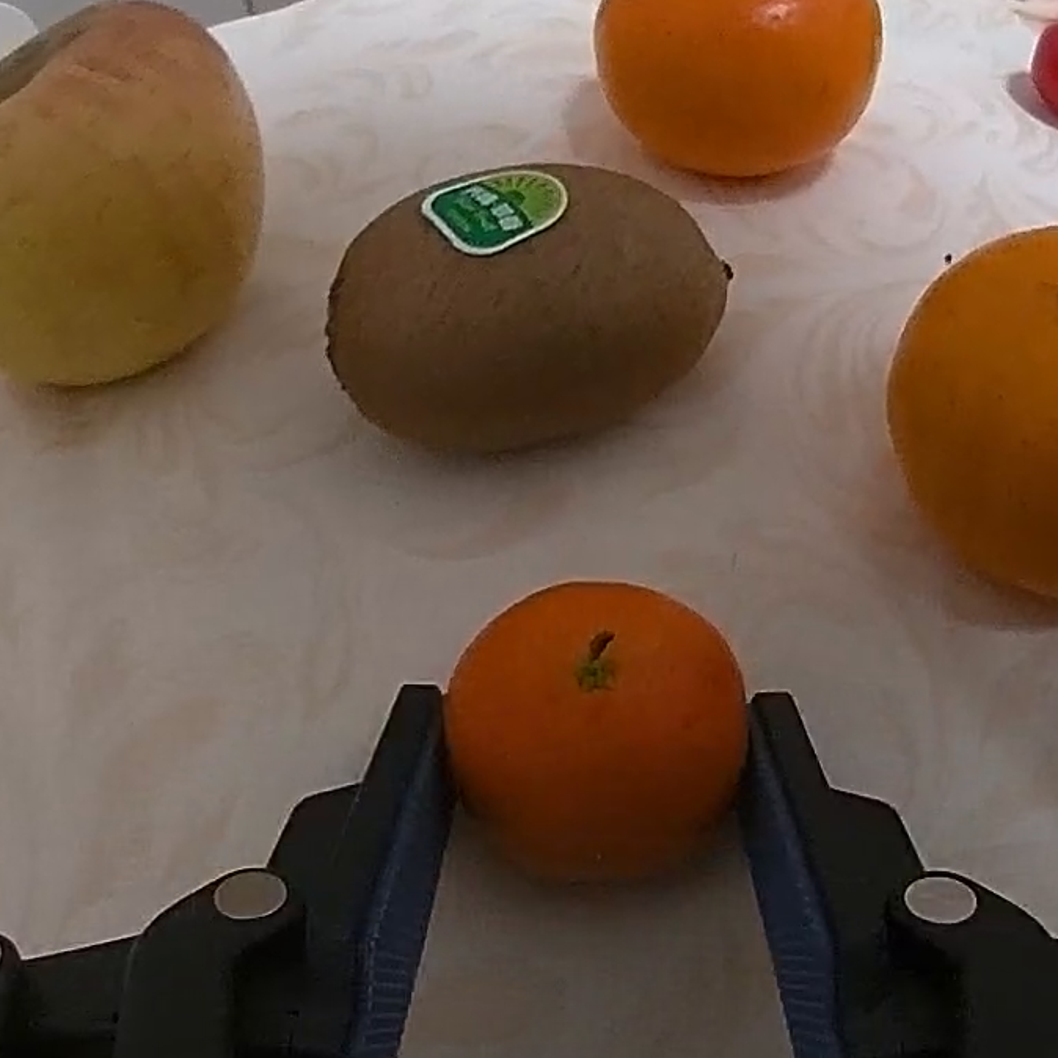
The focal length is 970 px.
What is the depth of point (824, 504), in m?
0.148
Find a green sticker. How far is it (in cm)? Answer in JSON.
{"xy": [504, 207], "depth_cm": 13.6}
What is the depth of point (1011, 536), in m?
0.119
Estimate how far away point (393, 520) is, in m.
0.147
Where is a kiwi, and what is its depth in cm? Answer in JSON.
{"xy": [556, 335], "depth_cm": 13.4}
